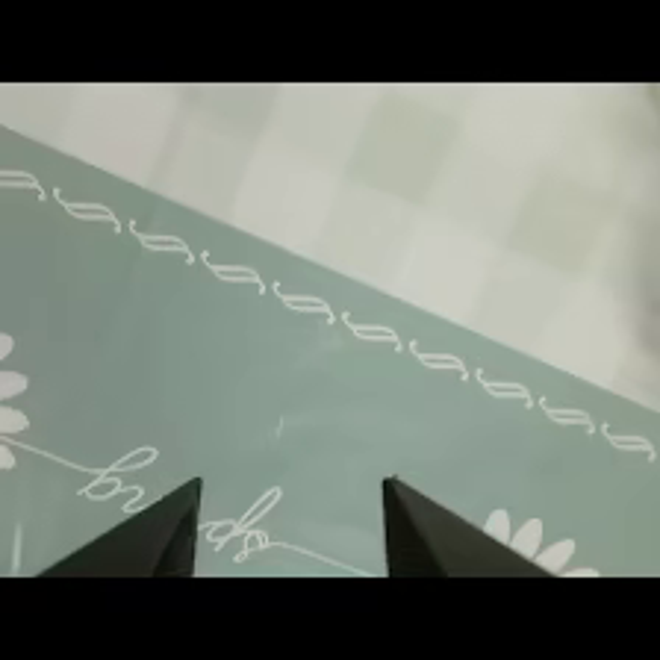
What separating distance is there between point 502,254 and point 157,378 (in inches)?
6.73

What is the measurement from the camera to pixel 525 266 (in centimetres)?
31.3

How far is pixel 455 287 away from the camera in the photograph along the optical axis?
0.316 m

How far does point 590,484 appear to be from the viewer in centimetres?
34.1

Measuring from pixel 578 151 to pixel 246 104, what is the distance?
14.9cm

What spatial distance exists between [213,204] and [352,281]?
7.2 cm

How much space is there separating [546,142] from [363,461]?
16.9cm

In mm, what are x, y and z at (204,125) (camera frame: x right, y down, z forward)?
(-36, -106, 296)

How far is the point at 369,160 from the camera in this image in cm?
30.1

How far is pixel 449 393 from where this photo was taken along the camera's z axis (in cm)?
32.8

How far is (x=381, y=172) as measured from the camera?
0.993 ft

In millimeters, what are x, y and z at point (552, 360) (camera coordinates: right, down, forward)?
(128, -3, 325)

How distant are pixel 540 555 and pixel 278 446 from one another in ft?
0.486

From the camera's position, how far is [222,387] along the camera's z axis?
1.062 ft

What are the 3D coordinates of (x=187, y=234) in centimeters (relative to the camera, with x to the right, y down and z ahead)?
(-4.5, -6.0, 30.6)

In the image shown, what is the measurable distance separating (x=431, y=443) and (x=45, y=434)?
0.615 ft

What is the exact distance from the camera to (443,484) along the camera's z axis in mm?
339

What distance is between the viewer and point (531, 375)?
0.327 metres
